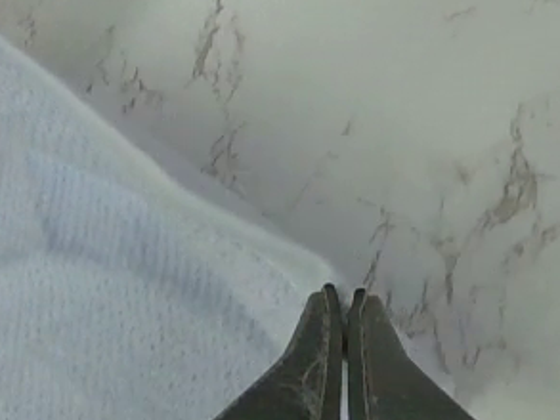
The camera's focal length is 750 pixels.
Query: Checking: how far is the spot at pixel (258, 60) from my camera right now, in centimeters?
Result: roughly 32.1 centimeters
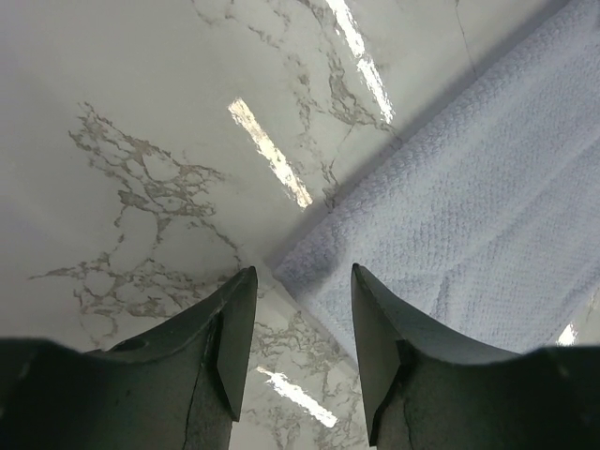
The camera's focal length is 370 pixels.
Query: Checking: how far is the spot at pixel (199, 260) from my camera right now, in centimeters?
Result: roughly 14.0 centimeters
